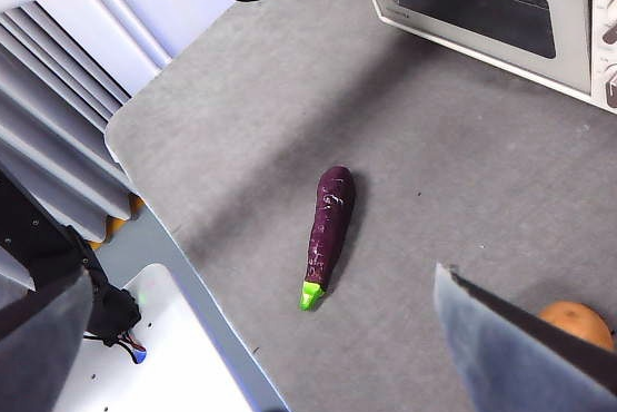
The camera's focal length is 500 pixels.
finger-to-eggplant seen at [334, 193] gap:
0.431 meters
